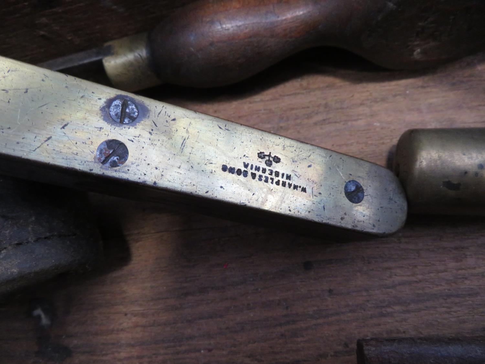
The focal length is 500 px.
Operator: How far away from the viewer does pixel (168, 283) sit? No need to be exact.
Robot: 0.15 m
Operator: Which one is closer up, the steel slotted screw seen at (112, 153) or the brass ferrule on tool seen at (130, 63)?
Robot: The steel slotted screw
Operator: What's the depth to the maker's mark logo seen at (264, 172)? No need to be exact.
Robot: 0.12 m
